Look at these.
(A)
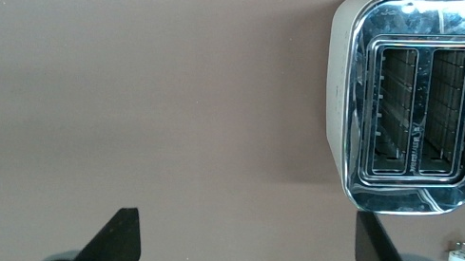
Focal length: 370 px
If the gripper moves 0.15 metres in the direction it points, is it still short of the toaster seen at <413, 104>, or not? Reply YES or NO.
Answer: YES
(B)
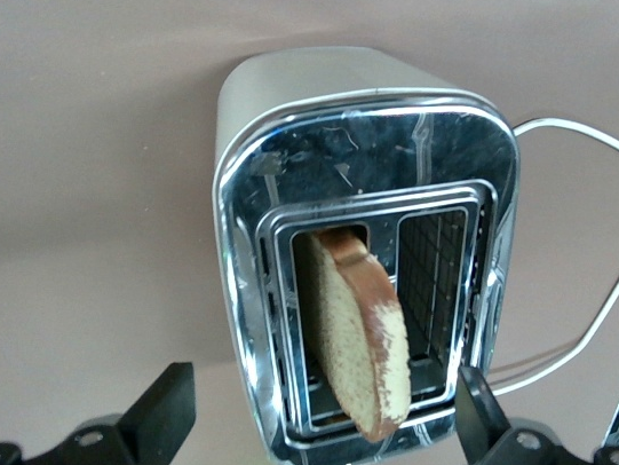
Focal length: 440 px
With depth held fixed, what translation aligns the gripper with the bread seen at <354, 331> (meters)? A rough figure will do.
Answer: 0.01 to the right and 0.00 up
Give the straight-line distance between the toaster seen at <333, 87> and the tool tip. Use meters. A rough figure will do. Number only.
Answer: 0.12
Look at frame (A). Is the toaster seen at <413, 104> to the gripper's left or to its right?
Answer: right
